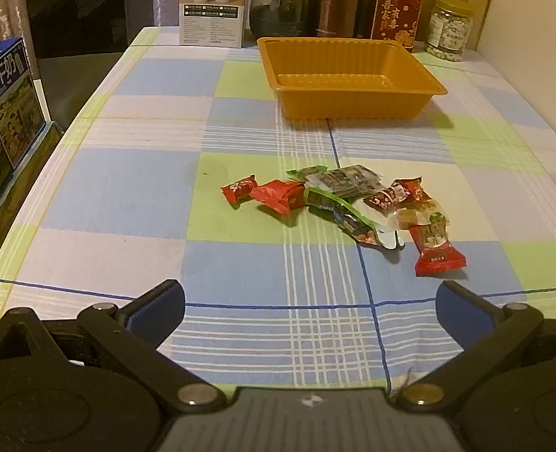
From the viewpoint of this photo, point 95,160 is 46.4 cm away.
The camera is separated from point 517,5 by 66.3 cm.
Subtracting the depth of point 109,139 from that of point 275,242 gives -10.0 cm.
